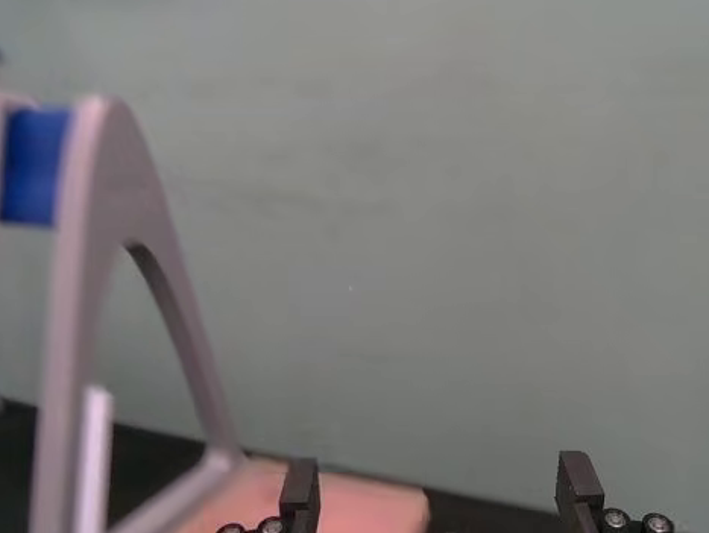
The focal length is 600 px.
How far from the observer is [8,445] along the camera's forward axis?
1.679 feet

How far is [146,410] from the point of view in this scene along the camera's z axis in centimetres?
90.5

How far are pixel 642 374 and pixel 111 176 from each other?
0.543m

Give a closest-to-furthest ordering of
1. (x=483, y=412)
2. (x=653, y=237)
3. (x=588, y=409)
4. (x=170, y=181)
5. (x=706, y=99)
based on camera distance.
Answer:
(x=706, y=99) → (x=653, y=237) → (x=588, y=409) → (x=483, y=412) → (x=170, y=181)

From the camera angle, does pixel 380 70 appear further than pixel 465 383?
No

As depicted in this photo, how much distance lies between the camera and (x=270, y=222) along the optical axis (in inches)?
29.61

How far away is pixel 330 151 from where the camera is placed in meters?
0.698

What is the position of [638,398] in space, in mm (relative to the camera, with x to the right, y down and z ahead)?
(305, 142, 618)

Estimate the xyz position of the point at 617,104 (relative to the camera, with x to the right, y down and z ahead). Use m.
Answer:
(0.256, -0.159, 0.562)

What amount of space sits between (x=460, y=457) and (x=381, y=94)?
17.31 inches

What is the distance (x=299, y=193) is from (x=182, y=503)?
0.408 metres

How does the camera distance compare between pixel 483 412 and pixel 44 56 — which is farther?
pixel 44 56

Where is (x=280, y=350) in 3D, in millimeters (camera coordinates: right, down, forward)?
(-96, 109, 793)

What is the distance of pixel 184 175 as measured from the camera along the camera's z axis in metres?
0.790

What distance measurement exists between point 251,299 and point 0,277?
43.3 centimetres

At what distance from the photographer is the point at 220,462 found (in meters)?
0.442

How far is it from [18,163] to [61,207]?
2.20 inches

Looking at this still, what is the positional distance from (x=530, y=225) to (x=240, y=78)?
0.383 metres

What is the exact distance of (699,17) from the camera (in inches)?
20.36

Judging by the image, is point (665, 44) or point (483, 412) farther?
point (483, 412)

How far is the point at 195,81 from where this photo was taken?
0.750 m

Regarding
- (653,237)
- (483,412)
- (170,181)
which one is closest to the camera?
(653,237)

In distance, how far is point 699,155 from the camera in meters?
0.542
